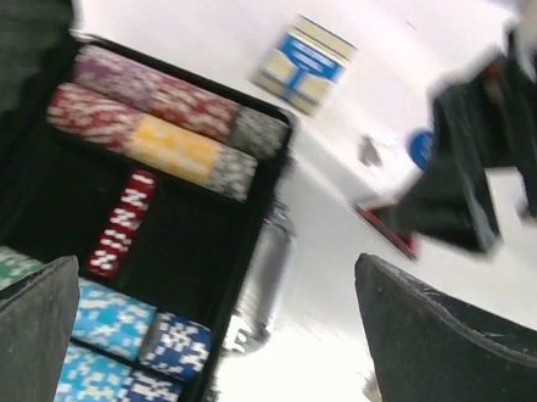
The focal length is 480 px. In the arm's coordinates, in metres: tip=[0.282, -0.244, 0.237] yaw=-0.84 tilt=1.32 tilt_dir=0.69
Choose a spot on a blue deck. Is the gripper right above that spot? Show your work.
Blue deck: at (306, 62)
Going straight down, the gripper lands at: (175, 351)
Error right in the picture ≈ 0.119 m
Error up in the picture ≈ 0.278 m
Picture right, in the arm's axes = (cos(yaw), sin(yaw)) = (cos(-0.84), sin(-0.84)) = (0.667, -0.745)
Picture up, in the arm's axes = (-sin(yaw), cos(yaw)) = (0.745, 0.667)
Move = error right * picture right + error up * picture up = 0.119 * (0.667, -0.745) + 0.278 * (0.745, 0.667) = (0.286, 0.097) m
Goal = tip + move = (0.282, -0.244) + (0.286, 0.097) = (0.568, -0.147) m
Length of the move = sqrt(0.286^2 + 0.097^2) = 0.302 m
Lined up (within 0.02 m)? 0.302 >= 0.02, so no
